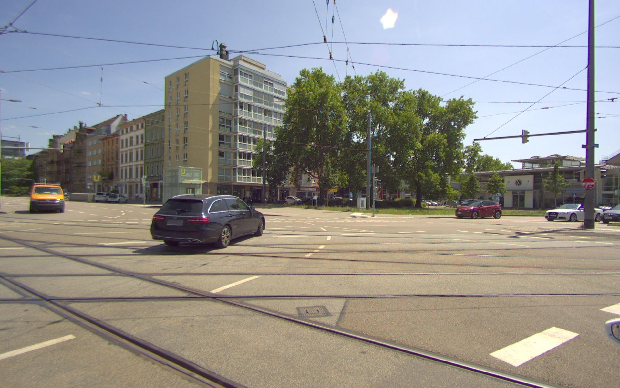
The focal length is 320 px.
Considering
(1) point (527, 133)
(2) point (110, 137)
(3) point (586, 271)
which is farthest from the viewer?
(2) point (110, 137)

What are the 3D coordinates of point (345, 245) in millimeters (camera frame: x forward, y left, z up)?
(9442, -988, -1399)

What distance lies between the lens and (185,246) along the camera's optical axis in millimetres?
8665

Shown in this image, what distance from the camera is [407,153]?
5527 centimetres

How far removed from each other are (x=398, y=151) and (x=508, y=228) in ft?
114

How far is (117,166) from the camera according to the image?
75.7 meters

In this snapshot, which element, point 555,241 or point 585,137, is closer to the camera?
point 555,241

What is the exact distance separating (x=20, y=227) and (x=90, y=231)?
10.6ft

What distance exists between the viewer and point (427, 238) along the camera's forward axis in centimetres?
1125

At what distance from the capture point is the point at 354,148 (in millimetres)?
45737

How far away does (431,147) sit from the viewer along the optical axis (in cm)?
4543

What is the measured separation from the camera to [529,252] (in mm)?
8877

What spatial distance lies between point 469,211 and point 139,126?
66.2 meters

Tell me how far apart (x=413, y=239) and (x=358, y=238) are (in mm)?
1974

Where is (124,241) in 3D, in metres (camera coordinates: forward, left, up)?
(9.33, 5.52, -1.26)

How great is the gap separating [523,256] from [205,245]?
26.8ft

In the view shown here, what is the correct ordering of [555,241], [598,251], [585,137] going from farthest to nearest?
1. [585,137]
2. [555,241]
3. [598,251]

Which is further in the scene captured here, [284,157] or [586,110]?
[284,157]

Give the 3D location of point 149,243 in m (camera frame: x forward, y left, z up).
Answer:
(8.94, 4.57, -1.27)

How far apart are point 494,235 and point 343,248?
7566 mm

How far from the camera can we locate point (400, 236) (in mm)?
11529

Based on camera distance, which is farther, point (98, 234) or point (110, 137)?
point (110, 137)

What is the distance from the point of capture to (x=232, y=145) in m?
53.9
